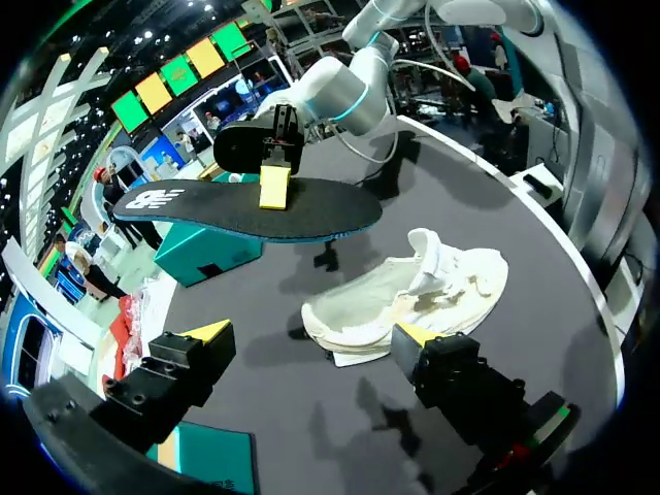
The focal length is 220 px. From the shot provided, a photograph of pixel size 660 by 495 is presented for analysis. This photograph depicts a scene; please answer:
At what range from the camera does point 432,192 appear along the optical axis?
43.7 centimetres

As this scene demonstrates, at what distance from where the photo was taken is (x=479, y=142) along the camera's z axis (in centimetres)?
157.6

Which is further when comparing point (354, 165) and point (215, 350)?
point (354, 165)

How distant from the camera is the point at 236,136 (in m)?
0.221

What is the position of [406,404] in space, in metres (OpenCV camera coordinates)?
(0.107, 0.201, 0.209)

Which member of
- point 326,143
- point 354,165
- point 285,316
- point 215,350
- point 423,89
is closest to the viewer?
point 215,350

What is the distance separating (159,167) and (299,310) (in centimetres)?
700.6

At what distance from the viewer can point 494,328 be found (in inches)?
8.60

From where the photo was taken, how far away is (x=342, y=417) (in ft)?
0.745

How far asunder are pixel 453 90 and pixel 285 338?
3.163 meters

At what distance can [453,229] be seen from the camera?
0.354 meters

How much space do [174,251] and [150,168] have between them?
6764 mm

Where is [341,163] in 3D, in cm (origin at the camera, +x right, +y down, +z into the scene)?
(6.3, -27.6, 68.6)

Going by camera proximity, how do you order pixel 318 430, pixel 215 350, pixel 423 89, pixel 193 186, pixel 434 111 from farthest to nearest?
pixel 434 111
pixel 423 89
pixel 318 430
pixel 193 186
pixel 215 350

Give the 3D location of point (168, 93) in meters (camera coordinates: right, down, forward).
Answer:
(-4.195, -4.176, 3.665)

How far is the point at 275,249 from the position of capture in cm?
51.6

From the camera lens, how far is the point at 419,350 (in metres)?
0.075

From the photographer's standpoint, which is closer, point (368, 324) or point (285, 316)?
point (368, 324)

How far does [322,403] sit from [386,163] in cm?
60.5

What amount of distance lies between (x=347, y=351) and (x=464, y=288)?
15.9 cm

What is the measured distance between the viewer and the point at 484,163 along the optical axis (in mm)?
434

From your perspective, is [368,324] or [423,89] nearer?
[368,324]

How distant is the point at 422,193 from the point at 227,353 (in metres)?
0.482
